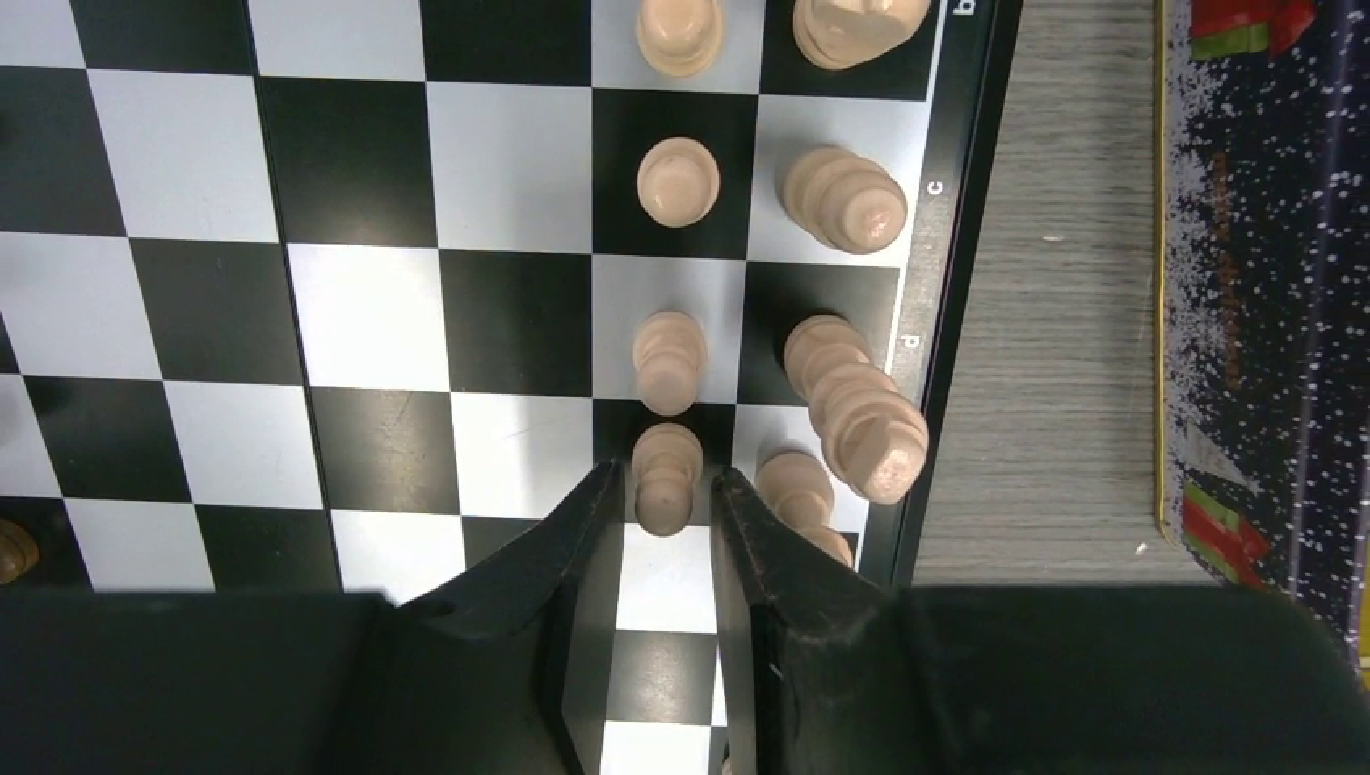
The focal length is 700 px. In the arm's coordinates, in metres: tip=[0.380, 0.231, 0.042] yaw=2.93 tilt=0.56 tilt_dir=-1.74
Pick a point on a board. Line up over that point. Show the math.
Board: pixel (340, 262)
Spot straight below the gripper: (662, 480)
Gap right in the image ≈ -0.067 m
Gap up in the image ≈ 0.045 m
Image right, in the arm's axes = (cos(yaw), sin(yaw)) = (cos(2.93), sin(2.93)) = (-0.978, 0.210)
Image up, in the arm's axes = (-sin(yaw), cos(yaw)) = (-0.210, -0.978)
Move = gap right · image right + gap up · image up = -0.067 · (-0.978, 0.210) + 0.045 · (-0.210, -0.978) = (0.056, -0.058) m
Goal = tip + move = (0.380, 0.231) + (0.056, -0.058) = (0.436, 0.173) m
Length of the move = √(0.056² + (-0.058)²) = 0.081 m
Lined up before the move (within 0.02 m)? 0.081 ≥ 0.02, so no
